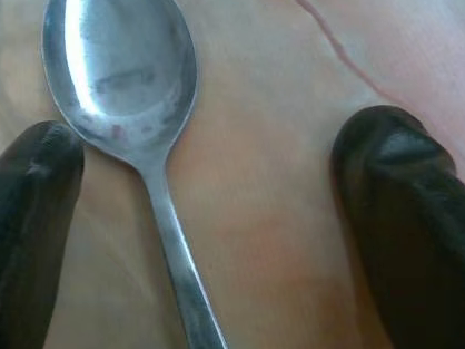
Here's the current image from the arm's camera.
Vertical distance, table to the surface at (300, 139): 0 in
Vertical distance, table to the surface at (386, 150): 1 in
